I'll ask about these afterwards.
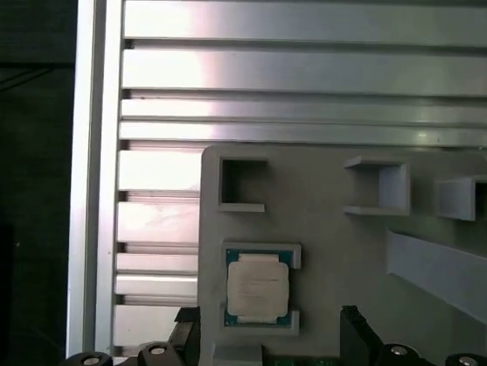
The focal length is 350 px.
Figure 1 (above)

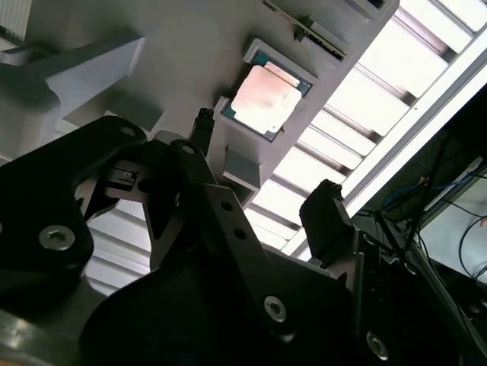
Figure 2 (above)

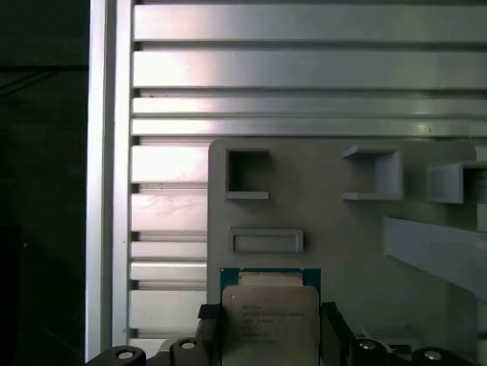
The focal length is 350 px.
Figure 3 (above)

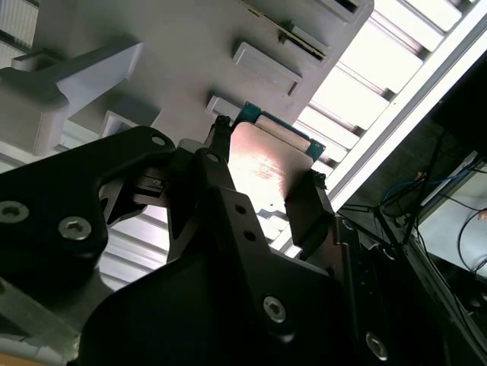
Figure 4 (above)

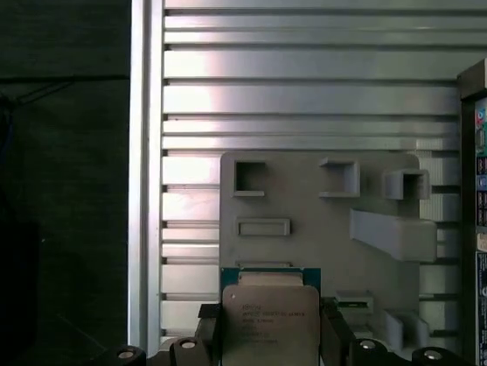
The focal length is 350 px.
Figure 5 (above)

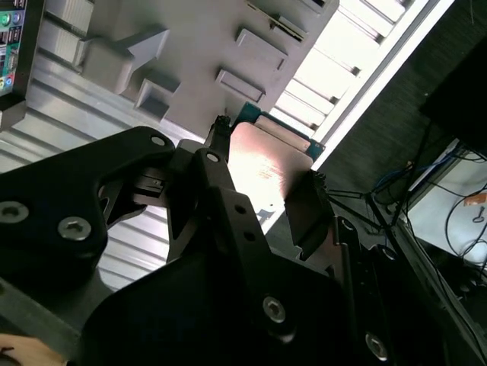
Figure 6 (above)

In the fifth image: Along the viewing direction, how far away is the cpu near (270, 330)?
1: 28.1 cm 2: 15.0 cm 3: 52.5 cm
2

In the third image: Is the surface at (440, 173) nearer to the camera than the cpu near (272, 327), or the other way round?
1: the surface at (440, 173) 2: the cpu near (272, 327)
2

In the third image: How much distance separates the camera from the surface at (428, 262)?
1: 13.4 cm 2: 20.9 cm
2

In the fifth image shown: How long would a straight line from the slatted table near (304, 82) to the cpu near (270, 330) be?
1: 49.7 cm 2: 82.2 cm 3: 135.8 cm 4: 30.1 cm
4

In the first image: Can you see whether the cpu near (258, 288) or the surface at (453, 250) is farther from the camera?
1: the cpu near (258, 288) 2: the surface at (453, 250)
1

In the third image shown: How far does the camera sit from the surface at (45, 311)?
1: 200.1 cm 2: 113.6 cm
2

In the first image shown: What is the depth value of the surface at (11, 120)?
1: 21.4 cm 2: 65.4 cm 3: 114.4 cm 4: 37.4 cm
3

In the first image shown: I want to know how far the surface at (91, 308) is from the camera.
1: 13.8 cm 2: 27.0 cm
2

